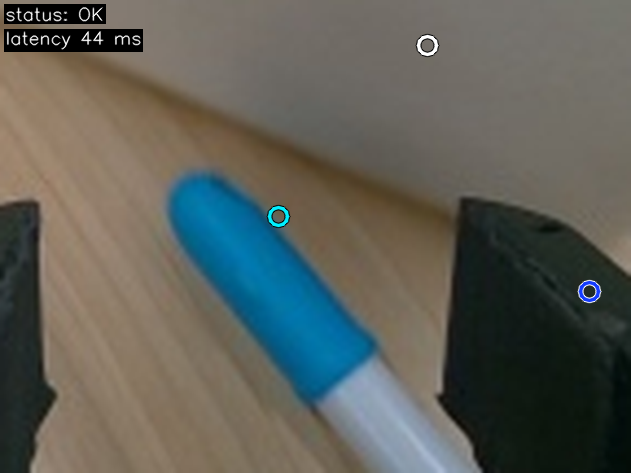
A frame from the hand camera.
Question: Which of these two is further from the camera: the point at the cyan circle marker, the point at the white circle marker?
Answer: point at the cyan circle marker

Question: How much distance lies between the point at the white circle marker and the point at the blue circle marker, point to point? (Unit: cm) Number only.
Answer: 5.9

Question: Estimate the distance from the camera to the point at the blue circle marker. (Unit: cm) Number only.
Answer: 8.7

